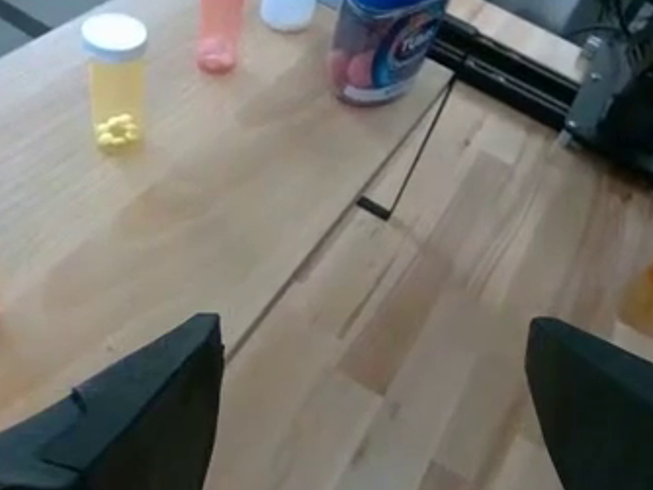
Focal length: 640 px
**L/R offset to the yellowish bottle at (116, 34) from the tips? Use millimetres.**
left 102

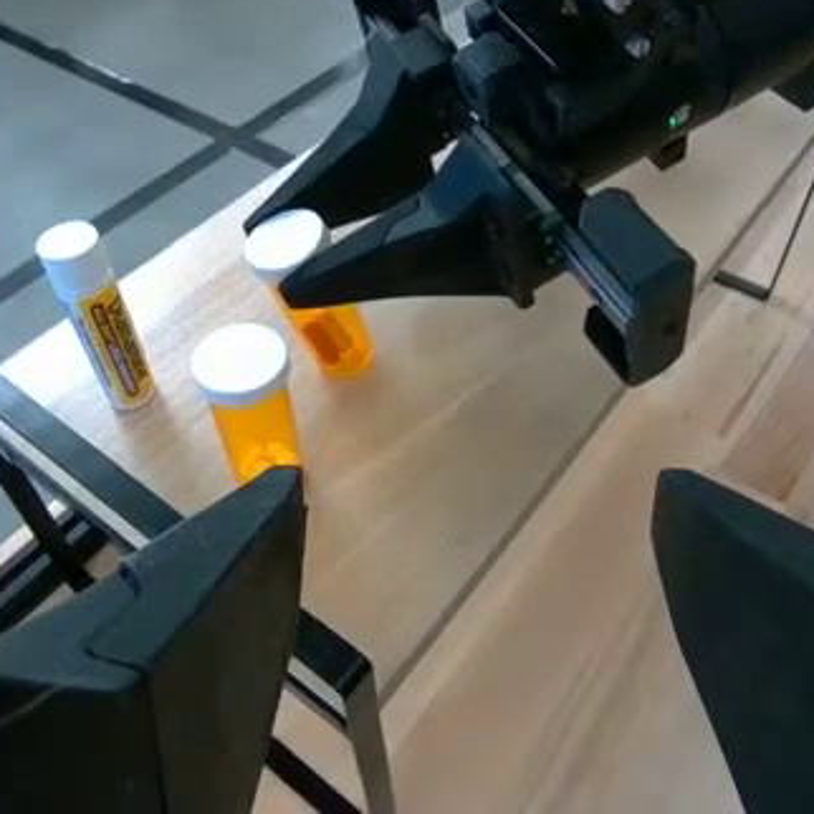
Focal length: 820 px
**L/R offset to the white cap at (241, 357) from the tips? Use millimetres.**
left 61

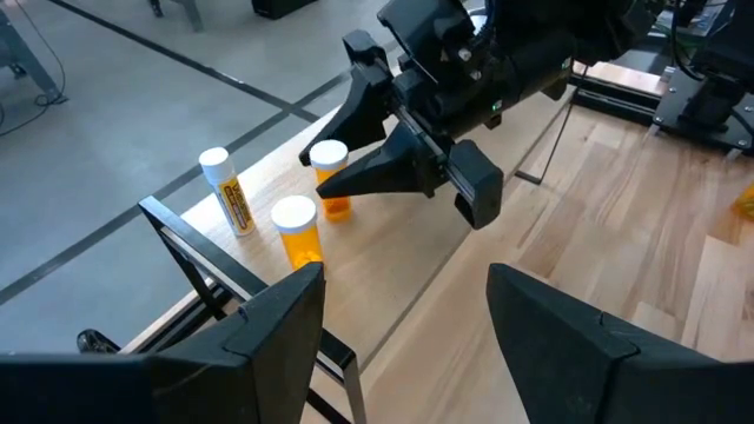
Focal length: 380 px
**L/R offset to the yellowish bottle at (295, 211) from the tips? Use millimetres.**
left 61

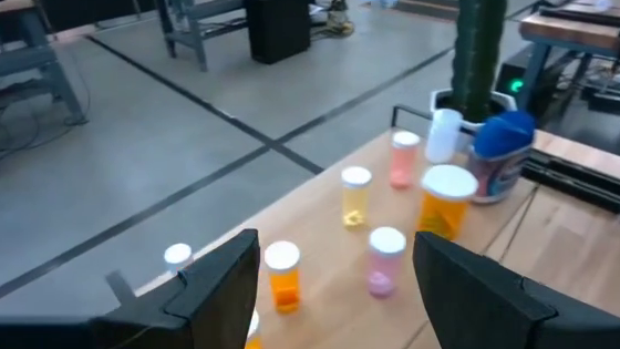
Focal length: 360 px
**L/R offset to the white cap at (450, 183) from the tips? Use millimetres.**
right 112

